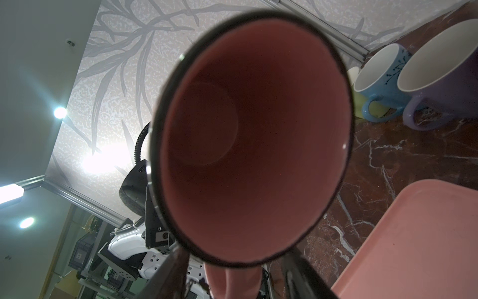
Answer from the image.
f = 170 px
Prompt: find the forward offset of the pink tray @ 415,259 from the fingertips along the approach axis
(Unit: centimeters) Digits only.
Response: 7.2

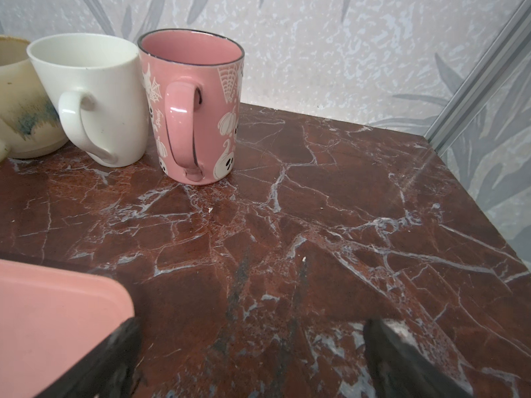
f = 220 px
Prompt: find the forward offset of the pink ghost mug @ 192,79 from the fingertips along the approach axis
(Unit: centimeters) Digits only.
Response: 12.3

